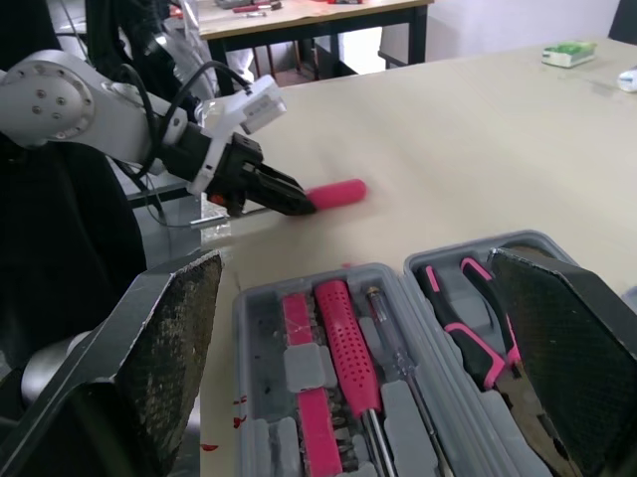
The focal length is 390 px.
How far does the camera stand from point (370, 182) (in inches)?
16.37

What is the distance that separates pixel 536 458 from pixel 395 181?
0.285m

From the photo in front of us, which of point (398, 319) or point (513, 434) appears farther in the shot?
point (398, 319)

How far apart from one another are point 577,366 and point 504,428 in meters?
0.155

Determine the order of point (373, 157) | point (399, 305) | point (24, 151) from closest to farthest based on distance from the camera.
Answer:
point (399, 305) < point (24, 151) < point (373, 157)

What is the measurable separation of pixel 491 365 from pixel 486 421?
0.110 feet

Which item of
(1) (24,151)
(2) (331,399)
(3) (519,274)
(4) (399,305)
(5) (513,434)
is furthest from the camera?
(1) (24,151)

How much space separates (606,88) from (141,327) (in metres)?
0.715

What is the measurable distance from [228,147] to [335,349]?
0.647 ft

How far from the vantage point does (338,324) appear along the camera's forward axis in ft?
0.839

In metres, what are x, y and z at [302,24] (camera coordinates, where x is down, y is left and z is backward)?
(-0.655, 0.050, -1.154)

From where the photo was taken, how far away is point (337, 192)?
1.252 feet

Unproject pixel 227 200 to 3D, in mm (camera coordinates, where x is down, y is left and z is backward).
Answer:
(-39, 84, -360)

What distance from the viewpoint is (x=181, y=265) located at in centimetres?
8.0

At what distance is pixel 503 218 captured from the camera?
0.346 metres

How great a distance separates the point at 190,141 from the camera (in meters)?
0.328

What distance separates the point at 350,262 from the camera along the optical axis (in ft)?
1.059

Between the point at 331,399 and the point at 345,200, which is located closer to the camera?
the point at 331,399

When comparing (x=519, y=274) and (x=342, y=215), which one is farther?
(x=342, y=215)

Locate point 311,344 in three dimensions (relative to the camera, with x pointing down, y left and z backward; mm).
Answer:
(65, 5, -246)

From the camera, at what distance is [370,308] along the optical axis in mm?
271

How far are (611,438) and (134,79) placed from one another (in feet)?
1.122

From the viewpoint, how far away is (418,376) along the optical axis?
223 mm
